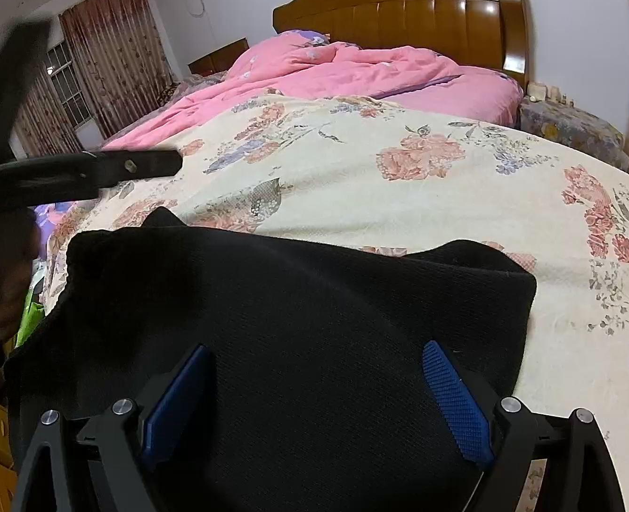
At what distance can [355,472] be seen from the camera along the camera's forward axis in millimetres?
73

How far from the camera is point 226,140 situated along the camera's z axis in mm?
478

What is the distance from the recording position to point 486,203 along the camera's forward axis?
0.195 meters

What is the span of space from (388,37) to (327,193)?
1550 millimetres

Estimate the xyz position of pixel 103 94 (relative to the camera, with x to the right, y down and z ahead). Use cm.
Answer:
(-281.0, -220.9, 267.1)

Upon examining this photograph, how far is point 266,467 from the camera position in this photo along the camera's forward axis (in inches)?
3.00

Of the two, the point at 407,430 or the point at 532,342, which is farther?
the point at 532,342

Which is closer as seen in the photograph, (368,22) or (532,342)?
(532,342)

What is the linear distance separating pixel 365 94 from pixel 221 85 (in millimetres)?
747

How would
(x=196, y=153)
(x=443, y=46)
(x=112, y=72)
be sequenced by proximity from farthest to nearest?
(x=112, y=72) > (x=443, y=46) > (x=196, y=153)

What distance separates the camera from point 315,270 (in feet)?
0.413

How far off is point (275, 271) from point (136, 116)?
4.397 meters

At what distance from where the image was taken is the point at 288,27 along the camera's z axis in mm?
1636

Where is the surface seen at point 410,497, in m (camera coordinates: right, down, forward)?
(0.030, 0.076, 0.064)

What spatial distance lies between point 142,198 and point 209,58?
3.319m

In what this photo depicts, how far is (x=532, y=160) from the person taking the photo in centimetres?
22.0

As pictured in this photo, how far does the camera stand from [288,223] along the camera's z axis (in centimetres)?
23.4
